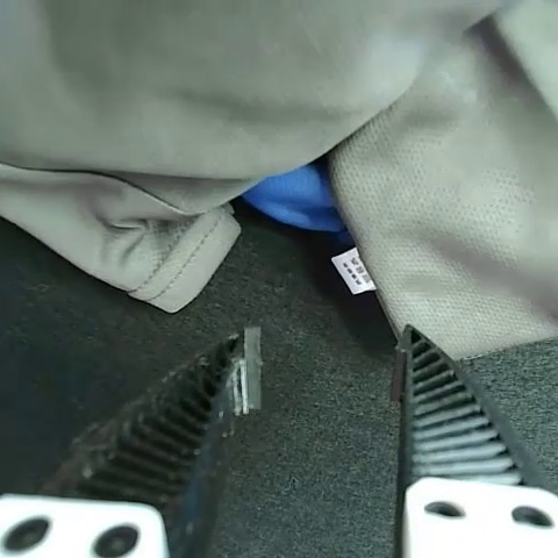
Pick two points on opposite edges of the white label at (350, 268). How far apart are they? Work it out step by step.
Physical size: about 1.5 cm
Edges: (343, 253), (362, 292)
Size in the image = sqrt((362 - 343)^2 + (292 - 253)^2) = 43 px
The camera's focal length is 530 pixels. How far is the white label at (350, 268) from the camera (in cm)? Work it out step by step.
Distance from the camera = focal length * physical size / size in the image = 530 * 1.5 / 43 = 18.5 cm
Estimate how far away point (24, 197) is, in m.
0.16
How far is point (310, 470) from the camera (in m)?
0.20
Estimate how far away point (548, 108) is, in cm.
14.4
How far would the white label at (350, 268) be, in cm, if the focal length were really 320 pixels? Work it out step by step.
Distance from the camera = focal length * physical size / size in the image = 320 * 1.5 / 43 = 11.2 cm
